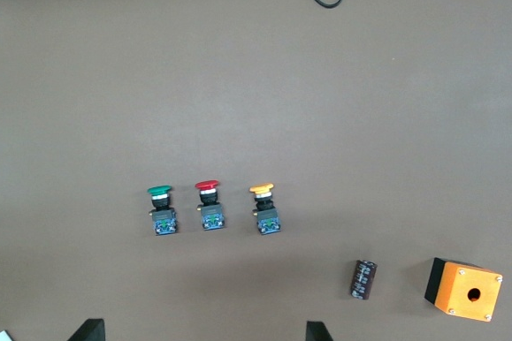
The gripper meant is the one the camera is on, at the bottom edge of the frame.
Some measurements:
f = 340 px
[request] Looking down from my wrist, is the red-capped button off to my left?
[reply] Yes
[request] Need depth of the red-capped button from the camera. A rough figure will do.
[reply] 55 centimetres
